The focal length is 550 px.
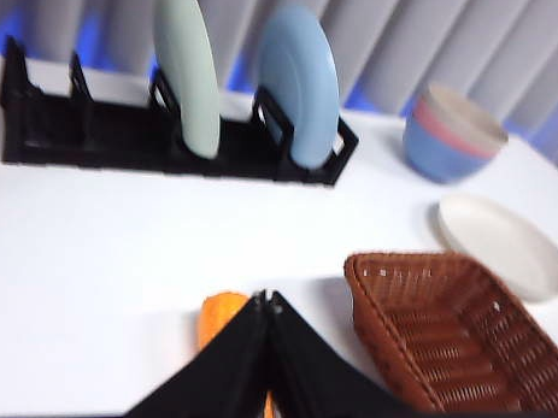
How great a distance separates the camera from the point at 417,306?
56.8 cm

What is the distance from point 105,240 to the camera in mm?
498

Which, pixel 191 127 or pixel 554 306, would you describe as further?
pixel 554 306

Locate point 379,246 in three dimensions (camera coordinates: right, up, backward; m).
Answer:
(0.121, -0.045, -0.664)

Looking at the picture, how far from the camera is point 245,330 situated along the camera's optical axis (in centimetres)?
10.7

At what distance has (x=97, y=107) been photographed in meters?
0.62

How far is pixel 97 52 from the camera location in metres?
0.75

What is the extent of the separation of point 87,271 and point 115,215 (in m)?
0.08

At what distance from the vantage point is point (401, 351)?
43.7 cm

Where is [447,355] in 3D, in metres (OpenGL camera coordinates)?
(0.159, -0.138, -0.523)

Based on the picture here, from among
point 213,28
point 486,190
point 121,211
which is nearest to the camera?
point 121,211

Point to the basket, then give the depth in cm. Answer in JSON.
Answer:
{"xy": [463, 357], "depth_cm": 53.2}

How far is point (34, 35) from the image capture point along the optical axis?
0.70 metres

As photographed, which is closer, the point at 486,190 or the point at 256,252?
the point at 256,252

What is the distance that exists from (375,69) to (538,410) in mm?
650

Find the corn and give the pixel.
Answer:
(223, 321)

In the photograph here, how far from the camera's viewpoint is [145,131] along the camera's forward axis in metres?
0.62

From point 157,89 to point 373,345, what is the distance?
1.356ft

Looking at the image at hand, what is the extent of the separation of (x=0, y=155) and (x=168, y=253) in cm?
19.2
